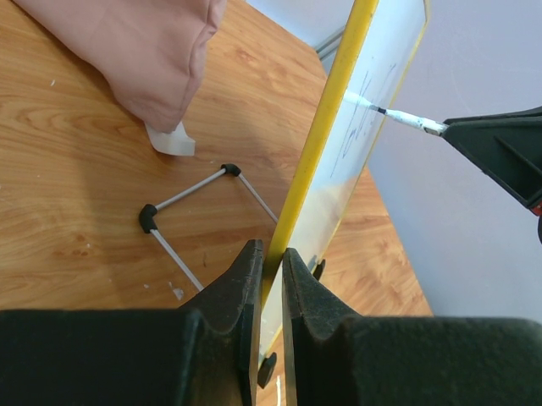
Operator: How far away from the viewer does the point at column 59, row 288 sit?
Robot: Somewhere near 22.7 centimetres.
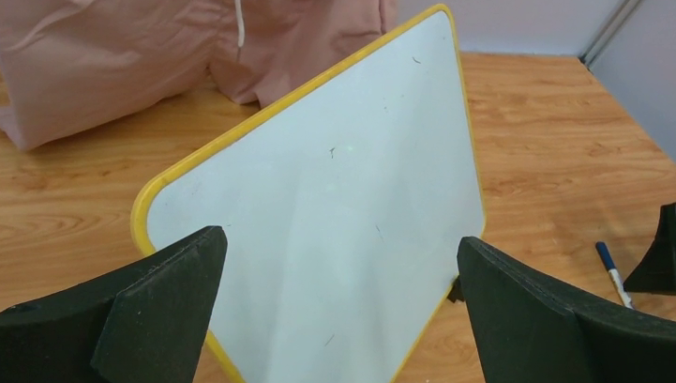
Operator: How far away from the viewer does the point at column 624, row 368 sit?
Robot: Somewhere near 6.0 centimetres.
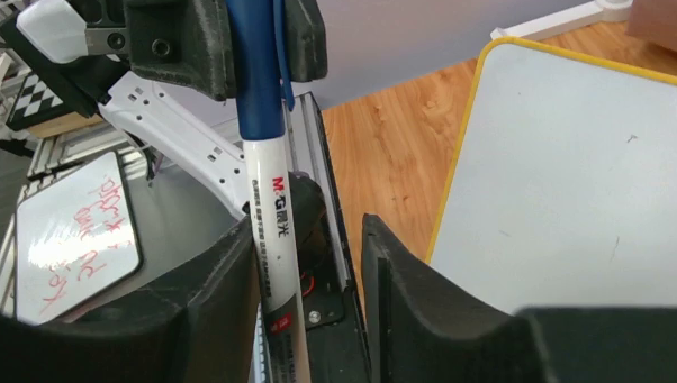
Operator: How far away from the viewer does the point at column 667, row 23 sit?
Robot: Somewhere near 54.0 centimetres.
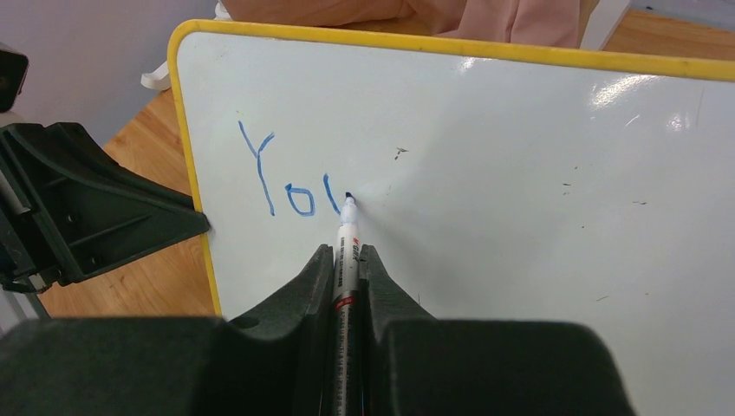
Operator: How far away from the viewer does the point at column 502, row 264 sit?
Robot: Somewhere near 17.5 centimetres.
